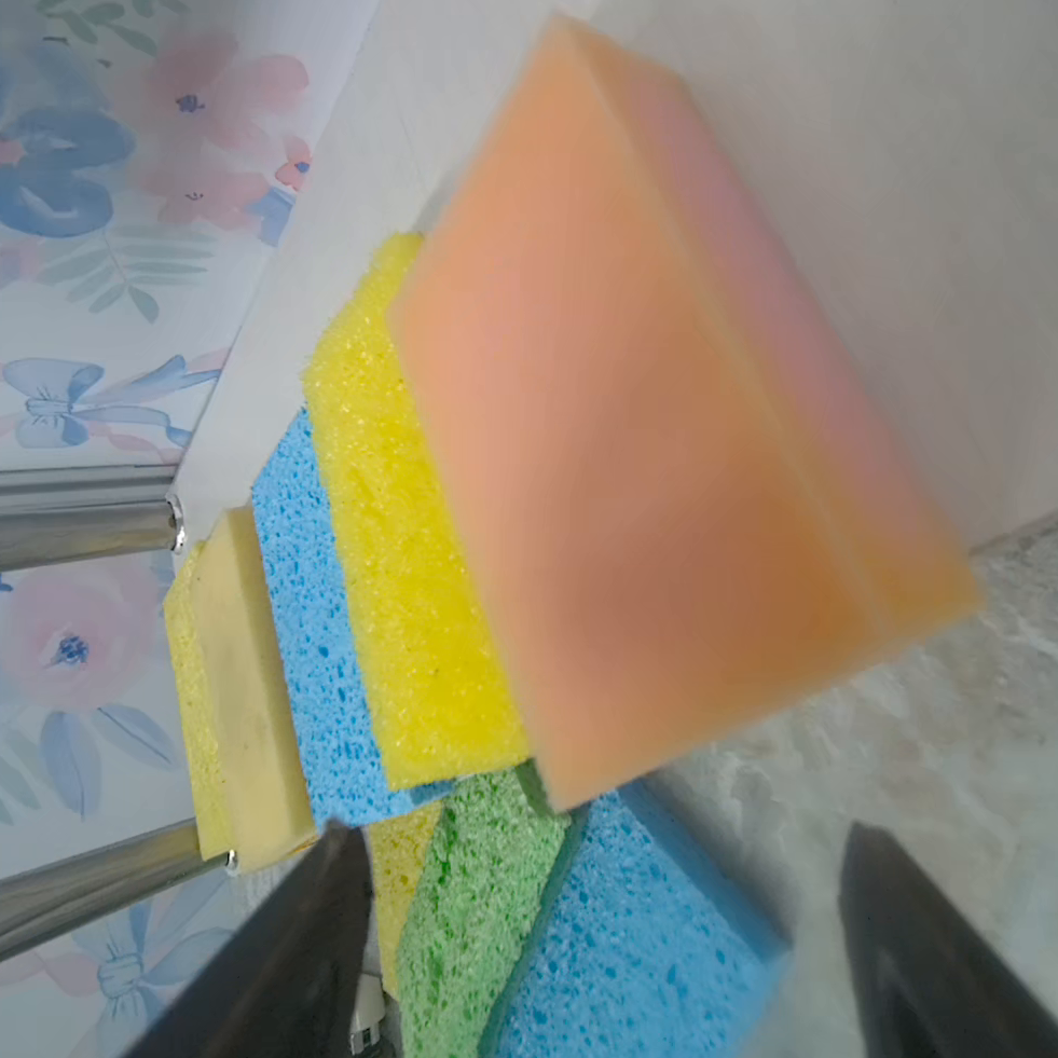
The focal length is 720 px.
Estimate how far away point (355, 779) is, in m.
0.214
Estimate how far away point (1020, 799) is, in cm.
15.6
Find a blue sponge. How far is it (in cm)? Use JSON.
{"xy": [352, 794], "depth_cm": 21.6}
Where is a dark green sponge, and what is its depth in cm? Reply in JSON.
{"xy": [496, 843], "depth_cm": 23.5}
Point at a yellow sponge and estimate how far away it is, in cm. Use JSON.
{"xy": [445, 722], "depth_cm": 16.4}
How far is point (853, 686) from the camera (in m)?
0.183
